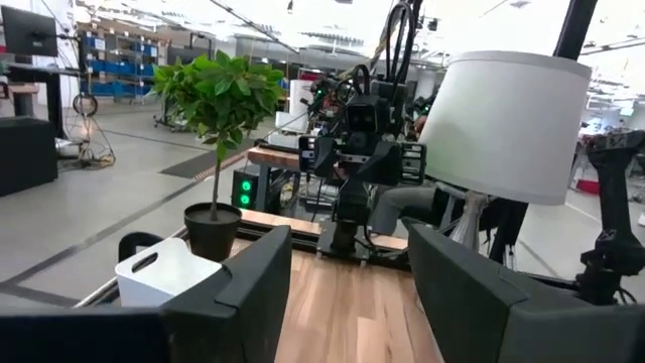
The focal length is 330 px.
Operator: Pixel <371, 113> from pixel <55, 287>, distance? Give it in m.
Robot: approx. 2.18 metres
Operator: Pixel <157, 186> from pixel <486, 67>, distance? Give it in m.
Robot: approx. 3.70 metres
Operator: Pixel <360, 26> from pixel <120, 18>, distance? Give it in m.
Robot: approx. 3.81 metres
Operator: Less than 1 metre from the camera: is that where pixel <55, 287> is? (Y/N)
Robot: N
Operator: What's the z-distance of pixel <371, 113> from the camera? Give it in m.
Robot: approx. 0.47 metres
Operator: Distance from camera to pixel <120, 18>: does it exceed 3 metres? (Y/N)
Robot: Y
